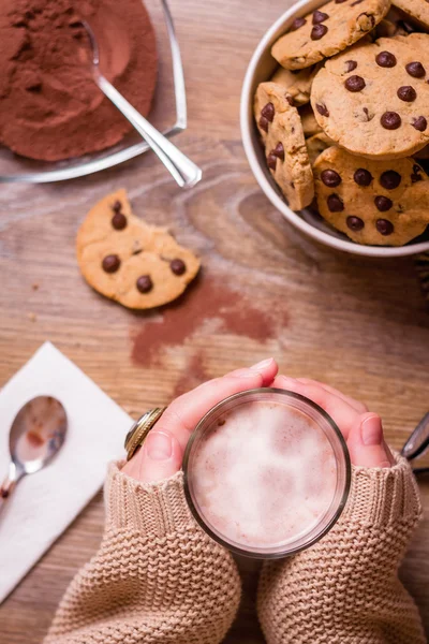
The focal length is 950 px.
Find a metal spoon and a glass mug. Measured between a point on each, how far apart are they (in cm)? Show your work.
Metal spoon: at (144, 126), depth ≈ 51.2 cm
Glass mug: at (267, 472), depth ≈ 43.6 cm
Offset in the image plane ≈ 18.6 cm
Depth offset = 51.2 - 43.6 = 7.6 cm
Straight-line distance = sqrt(offset in the image plane^2 + depth offset^2) = sqrt(18.6^2 + 7.6^2) = 20.1 cm
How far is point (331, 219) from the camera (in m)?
0.489
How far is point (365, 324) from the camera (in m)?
0.541
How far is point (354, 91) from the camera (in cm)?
44.9
